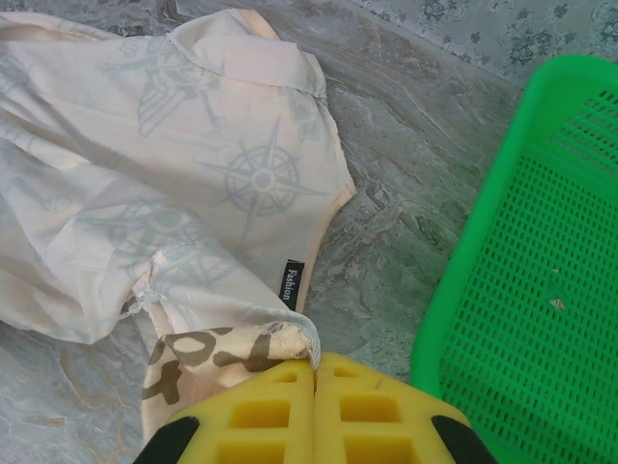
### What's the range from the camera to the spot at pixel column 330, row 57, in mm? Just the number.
422

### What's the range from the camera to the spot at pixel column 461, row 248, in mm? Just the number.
253

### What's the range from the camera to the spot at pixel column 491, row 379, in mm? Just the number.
317

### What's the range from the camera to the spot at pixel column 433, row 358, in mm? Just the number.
225

